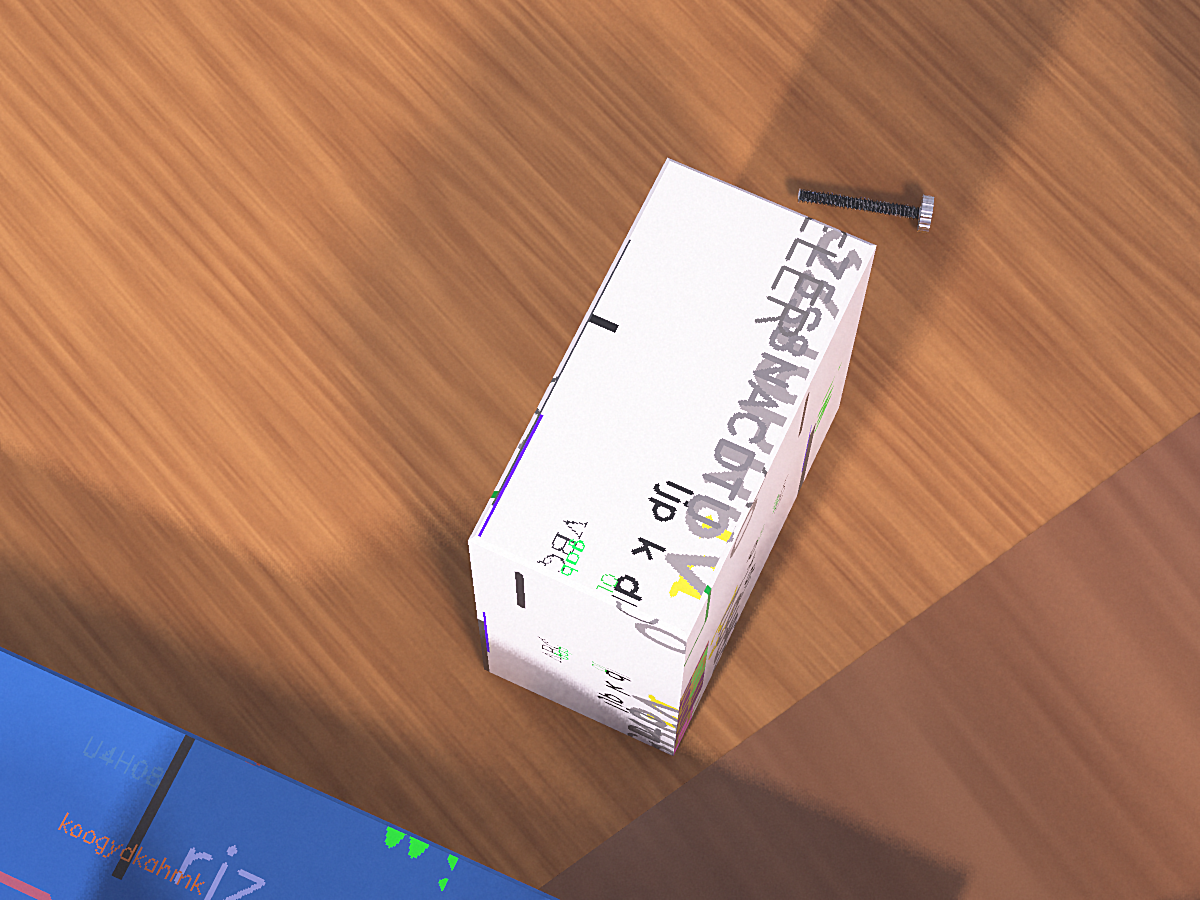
Question: Is it the case that the box at pixel (667, 454) is closer to the camera than the bolt at pixel (873, 206)? Return a boolean.
Answer: true

Question: What's the distance to the spot at pixel (740, 145) from the camera position? (Unit: inches)
Answer: 20.4

Question: I'd like the distance from the camera to the spot at pixel (151, 879). (Unit: inches)
Answer: 16.9

Question: what depth is the spot at pixel (623, 198) at
(Unit: inches)
Answer: 20.2

Question: what depth is the spot at pixel (675, 535) at
(Unit: inches)
Answer: 16.3

Question: For this image, determine the depth of the spot at pixel (807, 805). (Unit: inches)
Answer: 18.5

Question: what depth is the spot at pixel (591, 652) at
(Unit: inches)
Answer: 17.2

